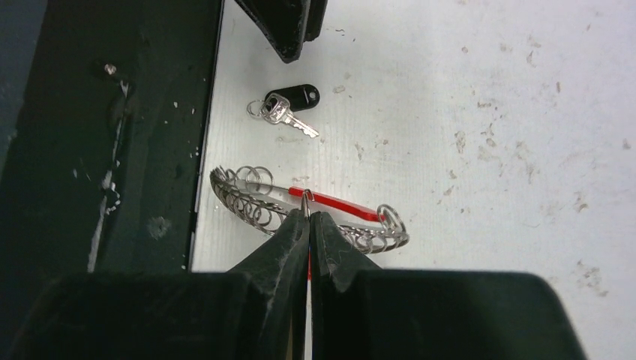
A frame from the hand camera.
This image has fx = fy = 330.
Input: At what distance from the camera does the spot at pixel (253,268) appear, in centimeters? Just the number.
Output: 8.2
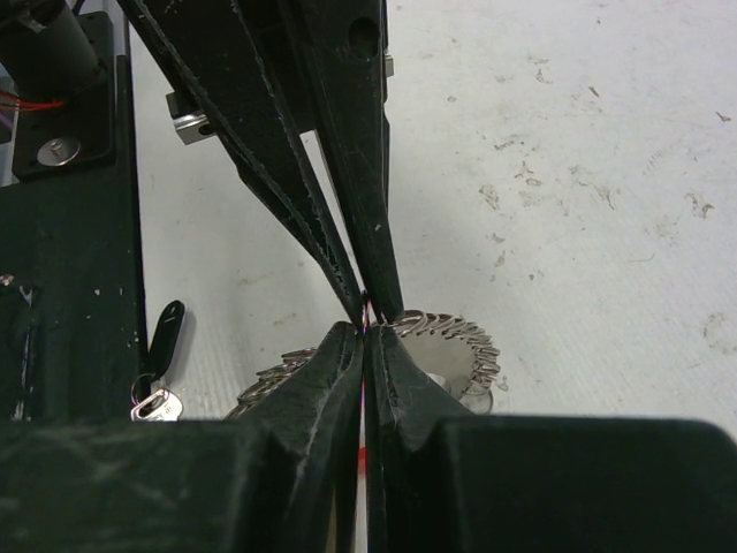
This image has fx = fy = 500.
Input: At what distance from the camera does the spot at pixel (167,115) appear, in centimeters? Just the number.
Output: 39.0
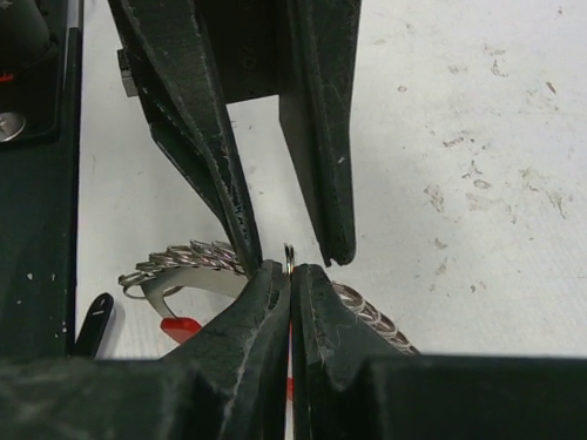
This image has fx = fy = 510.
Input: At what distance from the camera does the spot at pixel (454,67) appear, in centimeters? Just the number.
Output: 39.0
